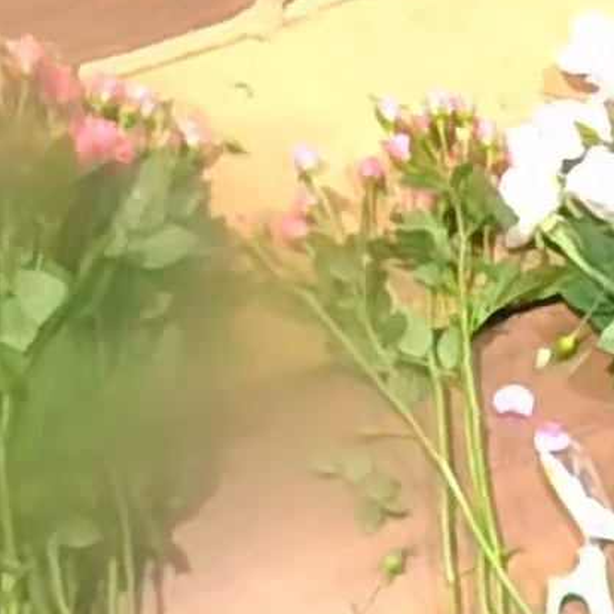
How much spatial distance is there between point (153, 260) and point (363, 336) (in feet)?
0.447

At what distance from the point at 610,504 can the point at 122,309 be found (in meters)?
0.309

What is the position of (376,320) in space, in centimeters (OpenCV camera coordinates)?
(4.4, 0.8, 73.3)

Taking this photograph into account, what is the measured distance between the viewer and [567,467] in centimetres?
69.6

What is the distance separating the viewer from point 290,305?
0.748 meters

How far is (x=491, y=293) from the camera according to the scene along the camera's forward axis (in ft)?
2.430

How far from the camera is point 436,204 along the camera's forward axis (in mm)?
772

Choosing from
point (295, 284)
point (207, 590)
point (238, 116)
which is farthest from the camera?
point (238, 116)

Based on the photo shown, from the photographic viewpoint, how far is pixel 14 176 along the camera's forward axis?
68.0cm

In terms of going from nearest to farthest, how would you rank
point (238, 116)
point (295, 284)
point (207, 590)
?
point (207, 590) → point (295, 284) → point (238, 116)

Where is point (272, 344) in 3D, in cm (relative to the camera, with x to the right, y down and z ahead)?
(-2.1, 2.3, 72.9)

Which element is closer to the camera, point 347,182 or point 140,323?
point 140,323

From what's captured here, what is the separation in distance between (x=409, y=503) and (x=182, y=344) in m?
0.167

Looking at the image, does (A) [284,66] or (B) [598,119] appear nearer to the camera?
(B) [598,119]

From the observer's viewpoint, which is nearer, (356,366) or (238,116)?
(356,366)

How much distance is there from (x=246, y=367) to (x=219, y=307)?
0.045 m

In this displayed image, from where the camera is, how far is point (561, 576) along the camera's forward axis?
0.662 meters

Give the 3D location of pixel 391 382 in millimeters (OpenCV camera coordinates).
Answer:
(52, 47, 718)

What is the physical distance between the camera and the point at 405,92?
873 millimetres

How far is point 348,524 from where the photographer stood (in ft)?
2.267

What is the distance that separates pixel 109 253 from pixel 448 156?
24.0cm

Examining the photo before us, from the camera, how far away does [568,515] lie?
67.8cm

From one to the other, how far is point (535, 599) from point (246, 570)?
0.170 meters
